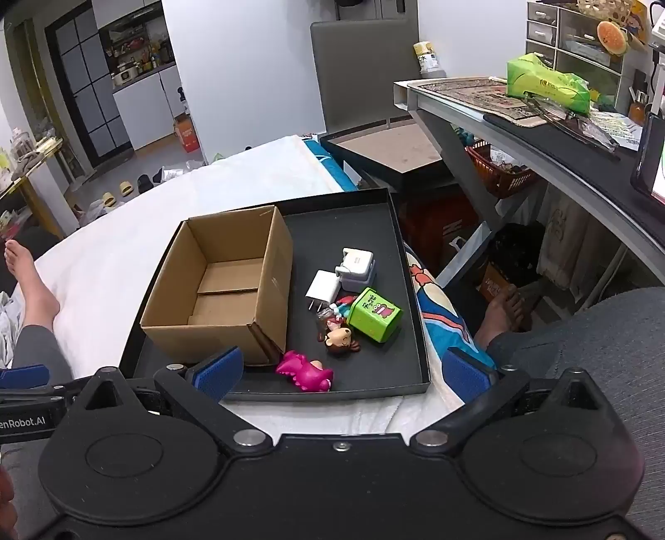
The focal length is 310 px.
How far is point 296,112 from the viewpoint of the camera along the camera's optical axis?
162.5cm

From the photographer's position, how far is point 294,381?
0.319 m

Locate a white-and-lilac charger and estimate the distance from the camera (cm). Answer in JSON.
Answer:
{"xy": [356, 268], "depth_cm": 39.2}

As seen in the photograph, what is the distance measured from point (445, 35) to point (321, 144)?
56.8cm

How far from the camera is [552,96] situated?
0.289m

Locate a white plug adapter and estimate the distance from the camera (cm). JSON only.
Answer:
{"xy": [322, 287], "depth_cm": 40.9}

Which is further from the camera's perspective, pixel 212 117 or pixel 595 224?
pixel 212 117

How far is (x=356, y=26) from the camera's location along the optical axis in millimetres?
746

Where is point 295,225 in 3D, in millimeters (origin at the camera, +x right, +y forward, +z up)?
(-80, 525, 86)

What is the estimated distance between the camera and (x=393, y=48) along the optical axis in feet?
2.657

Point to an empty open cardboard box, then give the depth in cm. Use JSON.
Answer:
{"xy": [225, 287], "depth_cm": 44.1}

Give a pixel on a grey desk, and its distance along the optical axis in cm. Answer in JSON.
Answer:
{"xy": [554, 176], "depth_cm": 22.7}

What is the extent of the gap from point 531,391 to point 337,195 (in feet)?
1.589

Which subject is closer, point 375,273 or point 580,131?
point 580,131

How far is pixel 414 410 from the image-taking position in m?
0.309

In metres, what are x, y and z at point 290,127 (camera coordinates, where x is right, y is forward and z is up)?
(-0.303, 1.674, 0.877)

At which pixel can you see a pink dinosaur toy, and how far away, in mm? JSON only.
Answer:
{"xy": [306, 371], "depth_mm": 321}

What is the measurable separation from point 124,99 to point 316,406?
3019 millimetres

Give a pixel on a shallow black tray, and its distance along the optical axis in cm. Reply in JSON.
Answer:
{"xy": [374, 233], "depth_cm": 48.9}

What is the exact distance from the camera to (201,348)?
1.040 ft

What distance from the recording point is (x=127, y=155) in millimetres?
2465

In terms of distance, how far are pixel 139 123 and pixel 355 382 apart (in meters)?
3.005

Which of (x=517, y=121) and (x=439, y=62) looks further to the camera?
(x=439, y=62)
